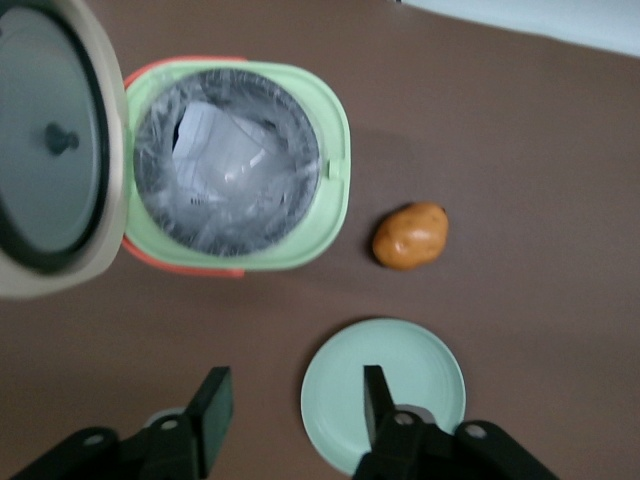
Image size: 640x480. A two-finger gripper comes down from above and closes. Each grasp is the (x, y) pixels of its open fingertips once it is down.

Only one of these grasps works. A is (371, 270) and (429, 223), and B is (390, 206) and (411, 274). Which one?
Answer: B

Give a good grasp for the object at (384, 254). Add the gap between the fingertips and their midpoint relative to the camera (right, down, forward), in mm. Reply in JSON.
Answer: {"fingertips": [[394, 203], [426, 270]], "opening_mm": 87, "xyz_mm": [100, -4, 452]}

